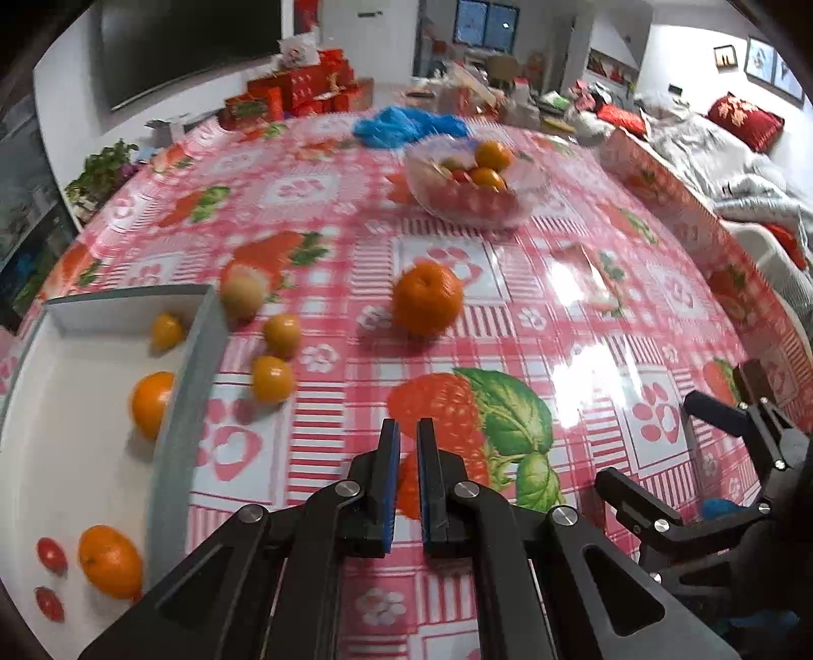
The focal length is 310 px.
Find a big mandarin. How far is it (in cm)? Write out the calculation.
Pixel: (428, 298)
Endpoints: (404, 330), (450, 269)
Size in the image = sqrt((450 - 404)^2 + (330 - 269)^2) = 76 px
Actual size: about 4.1 cm
Distance from the camera = focal length * actual size / size in the image = 310 * 4.1 / 76 = 16.7 cm
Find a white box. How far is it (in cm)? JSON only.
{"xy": [188, 406], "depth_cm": 12.1}
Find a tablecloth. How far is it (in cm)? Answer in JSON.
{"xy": [508, 305], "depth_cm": 19.7}
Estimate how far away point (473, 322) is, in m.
0.19
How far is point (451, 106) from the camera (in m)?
0.78
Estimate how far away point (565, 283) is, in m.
0.22
